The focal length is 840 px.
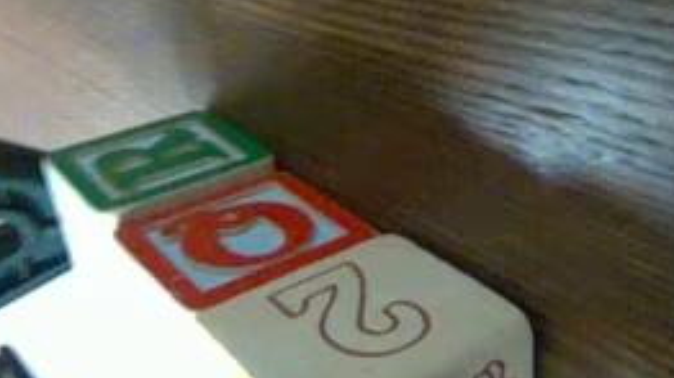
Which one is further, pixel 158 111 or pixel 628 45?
pixel 158 111

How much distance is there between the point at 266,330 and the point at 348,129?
1.35 inches

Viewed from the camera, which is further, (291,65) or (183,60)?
(183,60)

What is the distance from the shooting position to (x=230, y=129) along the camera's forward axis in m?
0.154

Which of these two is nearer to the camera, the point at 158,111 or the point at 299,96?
the point at 299,96

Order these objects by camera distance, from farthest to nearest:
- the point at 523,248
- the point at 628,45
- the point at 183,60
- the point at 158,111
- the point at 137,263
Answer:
the point at 158,111
the point at 183,60
the point at 137,263
the point at 523,248
the point at 628,45

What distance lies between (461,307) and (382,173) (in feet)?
0.086

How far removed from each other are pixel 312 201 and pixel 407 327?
0.038 m

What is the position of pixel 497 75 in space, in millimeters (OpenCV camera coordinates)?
(18, -13, 91)

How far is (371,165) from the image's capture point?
120 mm

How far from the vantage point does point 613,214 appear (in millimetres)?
83

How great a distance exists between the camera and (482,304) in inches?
3.94

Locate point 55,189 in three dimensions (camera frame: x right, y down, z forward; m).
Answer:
(-0.048, 0.000, 0.155)

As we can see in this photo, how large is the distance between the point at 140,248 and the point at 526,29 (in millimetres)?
66

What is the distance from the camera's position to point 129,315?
13.6 cm

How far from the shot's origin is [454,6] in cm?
9.4

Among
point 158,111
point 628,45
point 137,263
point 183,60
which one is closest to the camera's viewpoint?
point 628,45

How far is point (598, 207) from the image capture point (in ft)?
0.277

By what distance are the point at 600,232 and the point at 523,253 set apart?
14 mm

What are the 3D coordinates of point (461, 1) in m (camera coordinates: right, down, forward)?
(0.014, -0.021, 0.092)

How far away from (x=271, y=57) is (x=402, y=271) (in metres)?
0.045

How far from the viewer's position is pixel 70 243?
0.519 ft

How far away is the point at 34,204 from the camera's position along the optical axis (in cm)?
16.2
